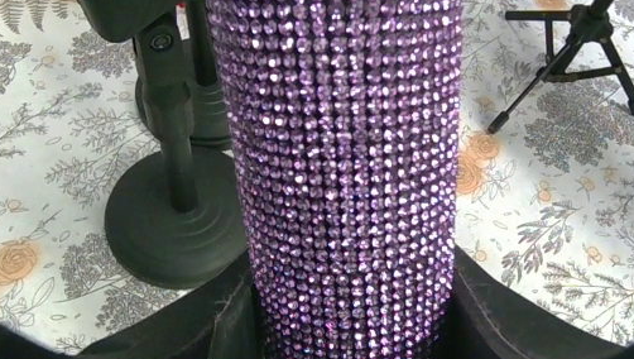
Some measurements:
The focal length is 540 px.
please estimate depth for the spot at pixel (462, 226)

425 mm

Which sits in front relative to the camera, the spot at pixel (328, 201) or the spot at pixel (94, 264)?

the spot at pixel (328, 201)

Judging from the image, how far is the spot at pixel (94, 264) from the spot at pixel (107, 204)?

42 mm

